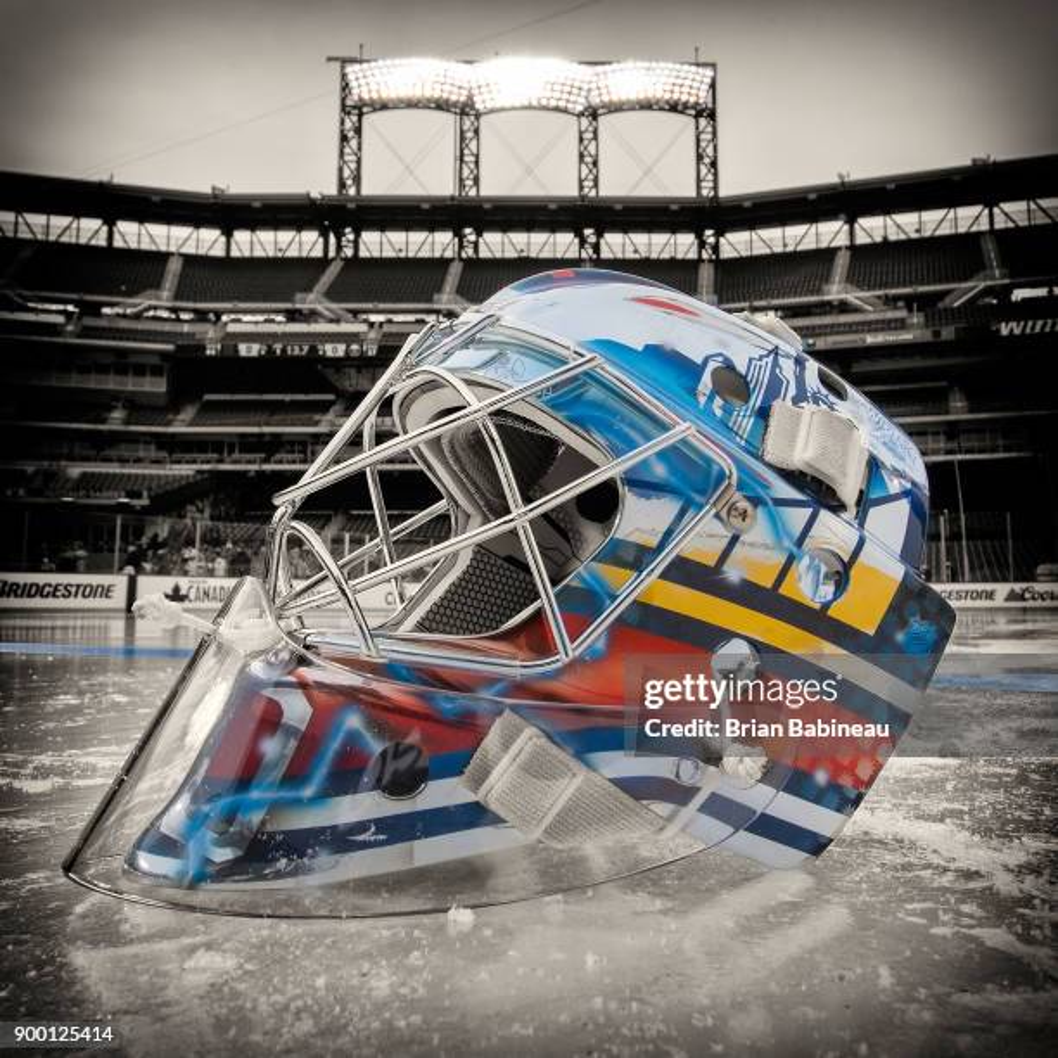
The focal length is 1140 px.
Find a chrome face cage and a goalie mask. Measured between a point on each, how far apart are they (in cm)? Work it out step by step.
Chrome face cage: pixel (509, 522), depth ≈ 42.6 cm
Goalie mask: pixel (550, 623), depth ≈ 43.8 cm
Offset in the image plane ≈ 4.1 cm
Depth offset = 43.8 − 42.6 = 1.2 cm
Total distance = √(offset in the image plane² + depth offset²) = √(4.1² + 1.2²) = 4.3 cm
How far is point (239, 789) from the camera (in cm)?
42.5
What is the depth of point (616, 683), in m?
0.458
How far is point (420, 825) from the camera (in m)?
0.436
